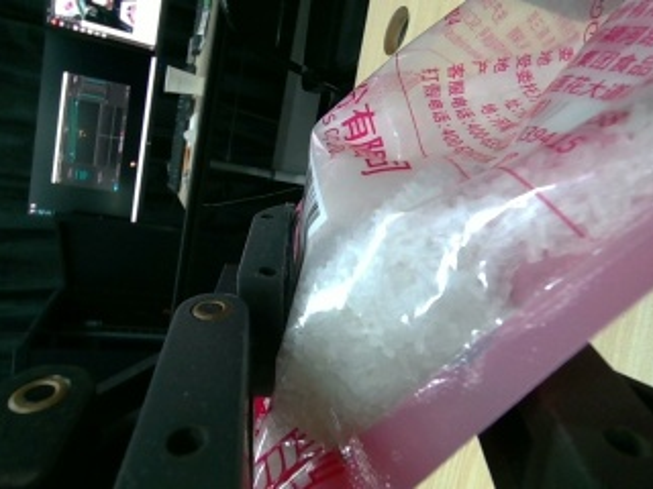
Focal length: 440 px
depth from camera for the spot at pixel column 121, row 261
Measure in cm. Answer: approximately 177.5 cm
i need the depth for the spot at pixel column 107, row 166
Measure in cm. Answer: approximately 159.0 cm
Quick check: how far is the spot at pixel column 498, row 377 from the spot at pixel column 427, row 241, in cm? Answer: approximately 2.2 cm
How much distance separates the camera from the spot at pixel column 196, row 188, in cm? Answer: approximately 117.5 cm
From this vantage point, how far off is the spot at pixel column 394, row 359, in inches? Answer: approximately 2.7 in
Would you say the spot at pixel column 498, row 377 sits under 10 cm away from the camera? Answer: yes
